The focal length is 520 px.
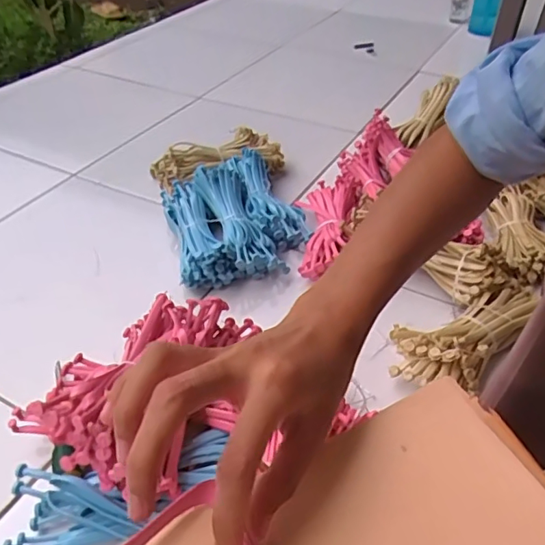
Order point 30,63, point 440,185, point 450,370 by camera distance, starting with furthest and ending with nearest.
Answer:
point 30,63, point 450,370, point 440,185

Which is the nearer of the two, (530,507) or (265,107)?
(530,507)

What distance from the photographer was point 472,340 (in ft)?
1.909

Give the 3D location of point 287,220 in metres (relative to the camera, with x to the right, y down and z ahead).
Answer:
(0.021, -0.075, 0.755)

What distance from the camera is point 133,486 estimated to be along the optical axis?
20.1cm

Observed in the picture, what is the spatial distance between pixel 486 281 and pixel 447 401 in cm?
38.6

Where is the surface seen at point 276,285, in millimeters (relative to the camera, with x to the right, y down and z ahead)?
(5, 19, 728)

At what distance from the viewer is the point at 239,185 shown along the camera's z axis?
0.799 m

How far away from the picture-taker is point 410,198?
337mm

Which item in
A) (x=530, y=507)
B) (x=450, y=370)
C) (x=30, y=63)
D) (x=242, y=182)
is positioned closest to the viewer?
(x=530, y=507)

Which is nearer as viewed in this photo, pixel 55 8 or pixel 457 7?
pixel 457 7

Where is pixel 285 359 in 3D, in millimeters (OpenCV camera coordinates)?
(6, 40, 240)

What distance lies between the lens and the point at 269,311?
29.07 inches

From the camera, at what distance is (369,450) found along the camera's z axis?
0.893ft

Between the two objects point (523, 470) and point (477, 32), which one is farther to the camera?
point (477, 32)

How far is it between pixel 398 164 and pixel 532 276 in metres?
0.257

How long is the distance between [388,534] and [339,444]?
0.157 ft

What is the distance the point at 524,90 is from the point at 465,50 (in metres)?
1.303

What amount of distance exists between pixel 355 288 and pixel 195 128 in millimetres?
965

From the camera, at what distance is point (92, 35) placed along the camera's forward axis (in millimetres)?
2545

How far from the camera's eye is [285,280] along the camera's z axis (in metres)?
0.728

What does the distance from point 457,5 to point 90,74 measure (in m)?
1.014

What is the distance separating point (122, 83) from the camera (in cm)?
130.1
